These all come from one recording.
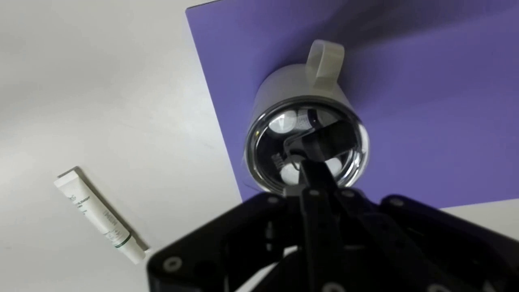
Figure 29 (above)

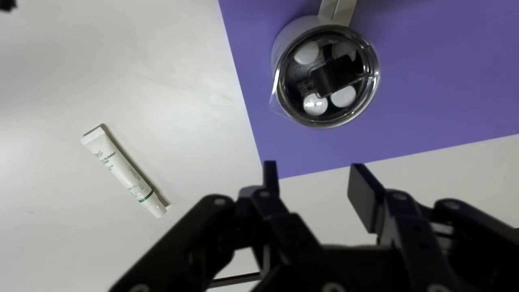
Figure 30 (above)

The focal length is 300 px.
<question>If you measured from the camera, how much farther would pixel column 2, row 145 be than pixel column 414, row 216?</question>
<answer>27.3 centimeters</answer>
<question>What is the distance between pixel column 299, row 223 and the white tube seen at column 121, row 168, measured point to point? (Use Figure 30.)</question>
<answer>33.6 centimeters</answer>
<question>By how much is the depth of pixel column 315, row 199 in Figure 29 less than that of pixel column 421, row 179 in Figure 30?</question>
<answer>28.7 centimeters</answer>
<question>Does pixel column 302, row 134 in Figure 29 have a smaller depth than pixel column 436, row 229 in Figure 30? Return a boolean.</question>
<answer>False</answer>
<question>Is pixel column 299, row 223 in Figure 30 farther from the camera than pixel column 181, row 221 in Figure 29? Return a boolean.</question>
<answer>False</answer>
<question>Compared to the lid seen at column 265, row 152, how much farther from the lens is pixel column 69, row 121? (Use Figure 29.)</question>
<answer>10.3 centimeters</answer>
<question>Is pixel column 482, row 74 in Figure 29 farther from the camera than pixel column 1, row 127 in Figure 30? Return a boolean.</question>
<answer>False</answer>
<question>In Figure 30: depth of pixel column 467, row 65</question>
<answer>33.3 centimeters</answer>
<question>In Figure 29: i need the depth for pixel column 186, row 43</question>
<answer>27.0 centimeters</answer>
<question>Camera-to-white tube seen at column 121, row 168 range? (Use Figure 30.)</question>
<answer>37.7 centimeters</answer>
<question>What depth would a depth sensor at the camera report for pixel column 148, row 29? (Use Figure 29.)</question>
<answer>26.7 centimeters</answer>
